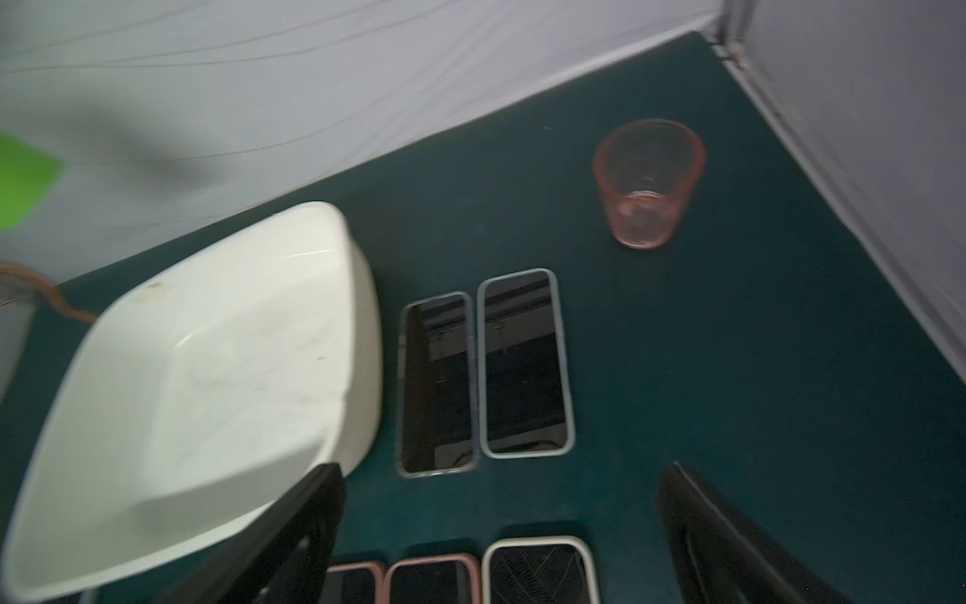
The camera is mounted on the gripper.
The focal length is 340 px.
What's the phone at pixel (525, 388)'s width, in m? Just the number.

0.076

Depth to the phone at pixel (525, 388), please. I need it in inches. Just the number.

11.2

